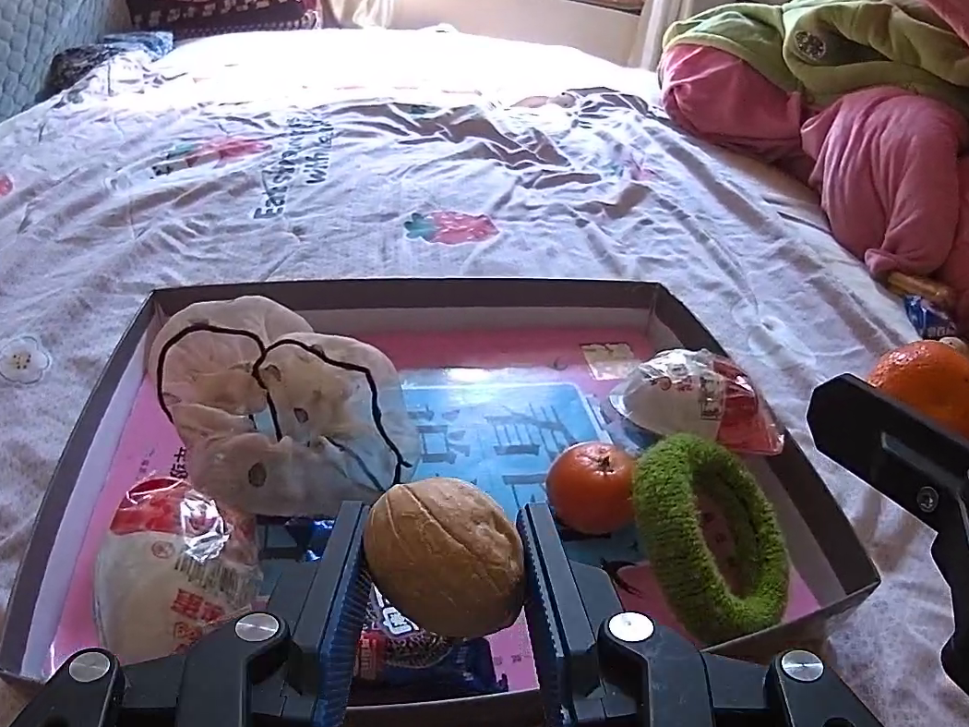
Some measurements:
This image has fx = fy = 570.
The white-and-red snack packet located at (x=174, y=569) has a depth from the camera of 0.135 m.
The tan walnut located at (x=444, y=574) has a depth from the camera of 0.092 m.
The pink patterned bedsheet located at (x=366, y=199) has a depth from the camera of 0.452 m.
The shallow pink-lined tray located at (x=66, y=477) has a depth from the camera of 0.183 m.
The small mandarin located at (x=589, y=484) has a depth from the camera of 0.203 m.
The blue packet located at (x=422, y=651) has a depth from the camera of 0.146 m.
